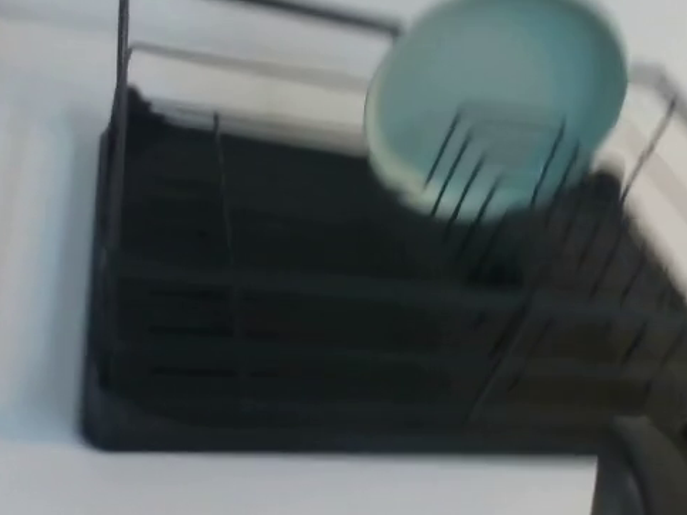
Less than 100 cm between the lens and the spot at pixel (491, 232)? Answer yes or no. -> yes
Checking: how far is the spot at pixel (680, 357) from my camera right now? Use cm. -> The scene depth at the spot at pixel (680, 357) is 54 cm.
whats closer to the camera the spot at pixel (64, 295) or the spot at pixel (243, 455) -> The spot at pixel (64, 295) and the spot at pixel (243, 455) differ in depth, and the closer of them is the spot at pixel (243, 455).
What depth does the camera see the spot at pixel (296, 498) at? Use cm. -> The distance between the lens and the spot at pixel (296, 498) is 45 cm.
Along the viewing direction, how far away is the spot at pixel (283, 463)? Use cm. -> The depth of the spot at pixel (283, 463) is 46 cm.
Give the depth of the spot at pixel (300, 508) relative to the camera. Use cm. -> Seen from the camera, the spot at pixel (300, 508) lies at a depth of 44 cm.
Compute the norm of the vector from the spot at pixel (283, 463) to the spot at pixel (64, 295). Use cm. -> The Euclidean distance from the spot at pixel (283, 463) to the spot at pixel (64, 295) measures 18 cm.
How far off is the spot at pixel (300, 508) from the spot at pixel (680, 357)? Use cm. -> The segment joining the spot at pixel (680, 357) and the spot at pixel (300, 508) has a length of 26 cm.
